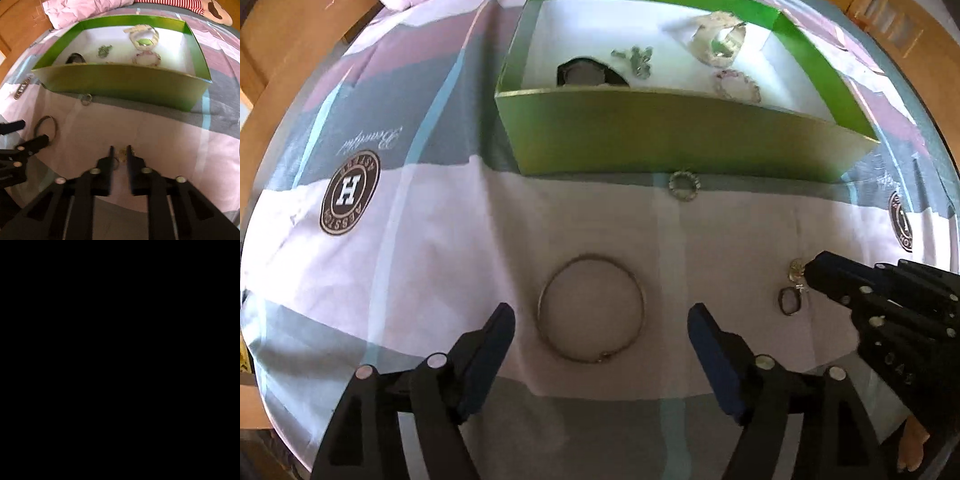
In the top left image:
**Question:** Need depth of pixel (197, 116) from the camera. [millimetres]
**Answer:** 144mm

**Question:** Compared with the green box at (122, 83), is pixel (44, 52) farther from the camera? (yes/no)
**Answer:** Yes

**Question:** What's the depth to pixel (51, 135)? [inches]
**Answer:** 6.7in

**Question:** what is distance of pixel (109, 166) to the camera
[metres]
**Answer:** 0.087m

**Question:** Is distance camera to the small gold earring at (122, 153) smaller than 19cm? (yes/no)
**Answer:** Yes

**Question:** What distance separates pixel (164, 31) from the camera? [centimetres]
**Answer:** 19.5cm

